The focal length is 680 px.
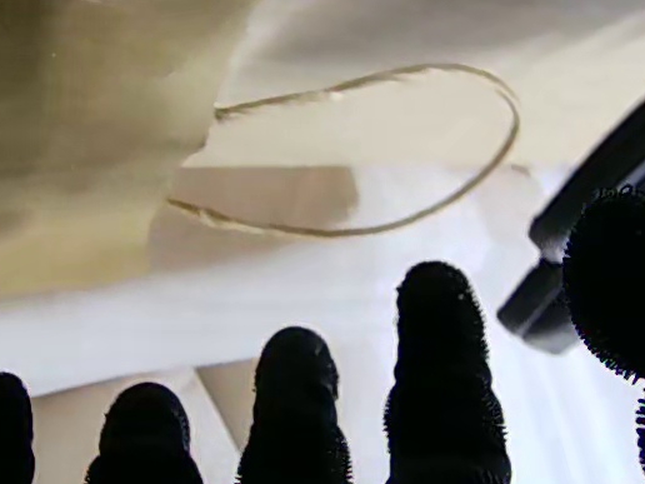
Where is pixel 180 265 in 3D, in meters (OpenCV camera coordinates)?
(-0.103, 0.016, 0.493)

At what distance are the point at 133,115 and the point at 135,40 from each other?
3.1 centimetres

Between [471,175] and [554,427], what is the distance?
0.237 m

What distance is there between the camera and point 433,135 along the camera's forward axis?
21.71 inches

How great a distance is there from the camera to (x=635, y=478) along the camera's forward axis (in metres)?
0.639

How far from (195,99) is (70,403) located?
1.189 feet

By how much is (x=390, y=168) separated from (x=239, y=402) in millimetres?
251

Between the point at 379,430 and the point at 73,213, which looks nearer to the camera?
the point at 73,213

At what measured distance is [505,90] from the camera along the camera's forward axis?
470 mm

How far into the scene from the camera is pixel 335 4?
310 mm

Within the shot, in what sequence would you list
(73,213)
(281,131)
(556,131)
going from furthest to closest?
1. (556,131)
2. (281,131)
3. (73,213)

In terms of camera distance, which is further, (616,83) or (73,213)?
(616,83)

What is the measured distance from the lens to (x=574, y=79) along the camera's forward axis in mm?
477

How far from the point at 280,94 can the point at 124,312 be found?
184 millimetres

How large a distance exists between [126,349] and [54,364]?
47 millimetres

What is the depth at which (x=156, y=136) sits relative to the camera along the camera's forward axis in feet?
0.459

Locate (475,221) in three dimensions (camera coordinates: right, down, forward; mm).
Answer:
(144, -21, 653)

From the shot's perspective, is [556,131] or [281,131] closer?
[281,131]

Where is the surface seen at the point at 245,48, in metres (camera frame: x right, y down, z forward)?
(-0.039, -0.098, 0.335)

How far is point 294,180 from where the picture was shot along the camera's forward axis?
0.557 m

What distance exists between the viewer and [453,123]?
0.530 meters

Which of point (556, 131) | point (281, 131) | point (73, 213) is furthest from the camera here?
point (556, 131)

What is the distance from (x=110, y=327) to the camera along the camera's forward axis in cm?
45.8
